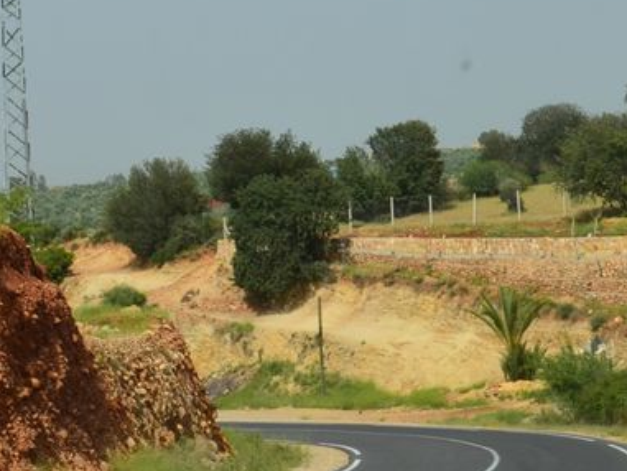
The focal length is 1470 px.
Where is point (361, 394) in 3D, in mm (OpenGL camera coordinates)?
(2211, -7302, -67710)

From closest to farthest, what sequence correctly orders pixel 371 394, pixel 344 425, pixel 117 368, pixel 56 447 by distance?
pixel 56 447
pixel 117 368
pixel 344 425
pixel 371 394

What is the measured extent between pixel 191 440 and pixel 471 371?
41.4 m

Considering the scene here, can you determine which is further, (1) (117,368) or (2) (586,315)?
(2) (586,315)

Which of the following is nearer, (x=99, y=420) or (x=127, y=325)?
(x=99, y=420)

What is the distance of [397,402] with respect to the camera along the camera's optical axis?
65191 millimetres

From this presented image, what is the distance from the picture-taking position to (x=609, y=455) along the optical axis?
33.1 metres

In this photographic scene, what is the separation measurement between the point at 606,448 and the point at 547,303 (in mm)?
34603

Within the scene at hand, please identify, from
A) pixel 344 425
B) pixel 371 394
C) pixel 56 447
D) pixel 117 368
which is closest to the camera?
pixel 56 447

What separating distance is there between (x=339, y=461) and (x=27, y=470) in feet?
43.9

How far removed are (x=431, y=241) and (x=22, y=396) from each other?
5625 centimetres

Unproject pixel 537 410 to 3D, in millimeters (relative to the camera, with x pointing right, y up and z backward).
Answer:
(8531, -6679, -55761)

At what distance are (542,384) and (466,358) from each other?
30.4 ft

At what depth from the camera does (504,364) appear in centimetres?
6610

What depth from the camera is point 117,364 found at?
29.2 m

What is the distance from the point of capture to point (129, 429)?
28.2 meters

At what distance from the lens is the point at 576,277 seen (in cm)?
7121

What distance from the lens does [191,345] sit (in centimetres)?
8029

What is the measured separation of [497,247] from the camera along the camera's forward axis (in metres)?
75.7

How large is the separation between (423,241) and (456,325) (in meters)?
7.37

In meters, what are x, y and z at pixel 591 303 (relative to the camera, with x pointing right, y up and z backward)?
(13.25, -3.26, -69.52)

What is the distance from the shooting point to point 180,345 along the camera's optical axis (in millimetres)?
33270
